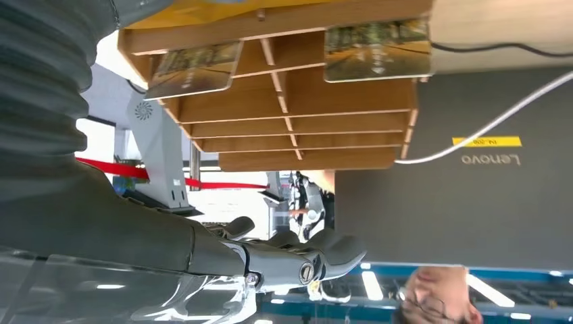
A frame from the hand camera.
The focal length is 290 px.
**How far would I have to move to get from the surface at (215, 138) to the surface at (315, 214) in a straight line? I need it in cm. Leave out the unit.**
174

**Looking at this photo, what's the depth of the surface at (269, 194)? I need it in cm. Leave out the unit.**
372

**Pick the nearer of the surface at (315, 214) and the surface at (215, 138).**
surface at (215, 138)

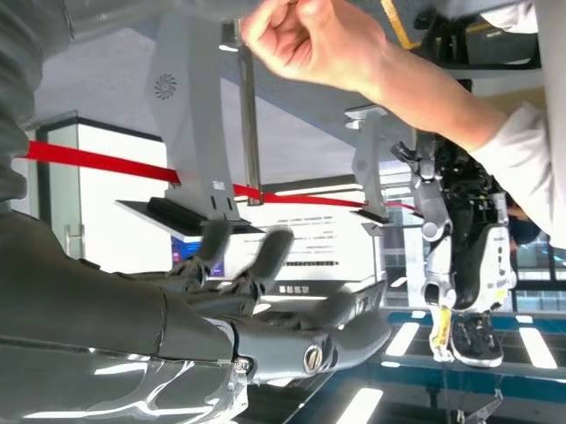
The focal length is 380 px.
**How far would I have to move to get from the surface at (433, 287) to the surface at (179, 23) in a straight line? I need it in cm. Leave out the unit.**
145

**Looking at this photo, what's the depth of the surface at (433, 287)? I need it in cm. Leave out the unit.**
166

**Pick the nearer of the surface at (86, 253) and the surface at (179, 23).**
surface at (179, 23)

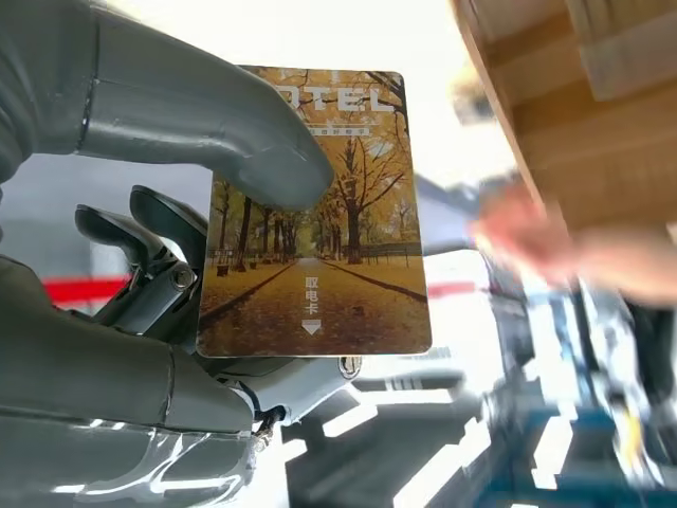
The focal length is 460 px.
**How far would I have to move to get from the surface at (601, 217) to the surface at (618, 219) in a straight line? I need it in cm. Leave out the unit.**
1

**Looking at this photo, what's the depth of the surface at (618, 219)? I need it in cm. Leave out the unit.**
25

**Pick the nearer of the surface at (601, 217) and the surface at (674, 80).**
surface at (674, 80)

